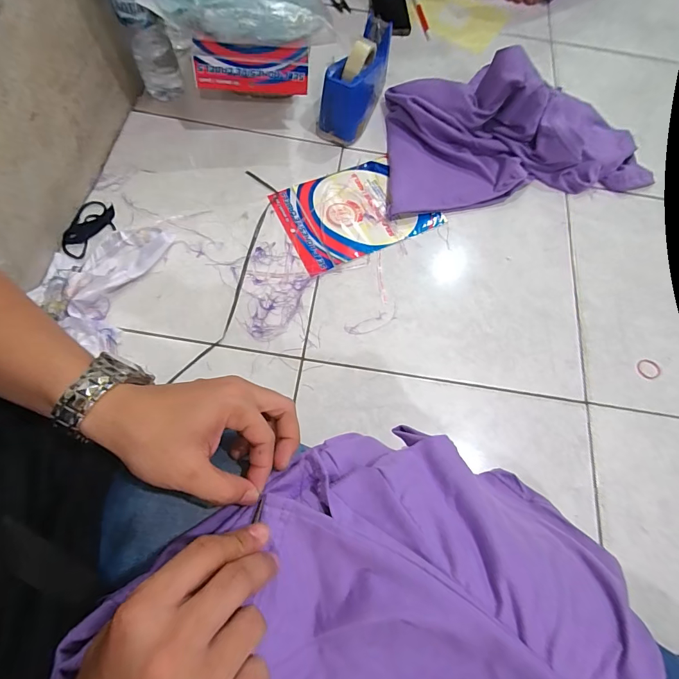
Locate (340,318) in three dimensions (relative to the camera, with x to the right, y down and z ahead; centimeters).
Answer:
(0.1, -3.0, 54.7)

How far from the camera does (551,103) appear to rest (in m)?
0.614

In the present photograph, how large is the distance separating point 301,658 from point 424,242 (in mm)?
528

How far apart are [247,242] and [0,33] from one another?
333mm

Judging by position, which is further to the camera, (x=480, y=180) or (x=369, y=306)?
(x=480, y=180)

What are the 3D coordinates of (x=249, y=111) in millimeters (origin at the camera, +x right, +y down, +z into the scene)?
(-160, -406, 677)

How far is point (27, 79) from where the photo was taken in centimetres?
44.3

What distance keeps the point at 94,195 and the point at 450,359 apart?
0.588 m

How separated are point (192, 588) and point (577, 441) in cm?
49.1

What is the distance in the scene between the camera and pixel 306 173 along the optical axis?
635 millimetres

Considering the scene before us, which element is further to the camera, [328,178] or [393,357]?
[328,178]

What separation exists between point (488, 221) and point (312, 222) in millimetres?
285

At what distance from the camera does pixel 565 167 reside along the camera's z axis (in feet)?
2.045

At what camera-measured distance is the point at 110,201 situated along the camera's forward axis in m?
0.581

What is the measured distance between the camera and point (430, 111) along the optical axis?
623 millimetres

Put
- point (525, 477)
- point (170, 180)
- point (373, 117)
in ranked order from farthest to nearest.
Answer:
point (373, 117)
point (170, 180)
point (525, 477)

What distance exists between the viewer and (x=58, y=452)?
0.961 ft

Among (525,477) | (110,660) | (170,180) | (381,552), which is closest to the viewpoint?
(110,660)

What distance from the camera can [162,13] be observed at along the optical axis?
0.506m

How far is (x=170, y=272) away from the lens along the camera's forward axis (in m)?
0.555

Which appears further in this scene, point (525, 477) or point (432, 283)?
point (432, 283)

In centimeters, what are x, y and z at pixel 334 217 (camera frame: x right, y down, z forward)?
(-0.9, -19.3, 60.4)

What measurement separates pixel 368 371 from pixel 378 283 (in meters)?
0.136
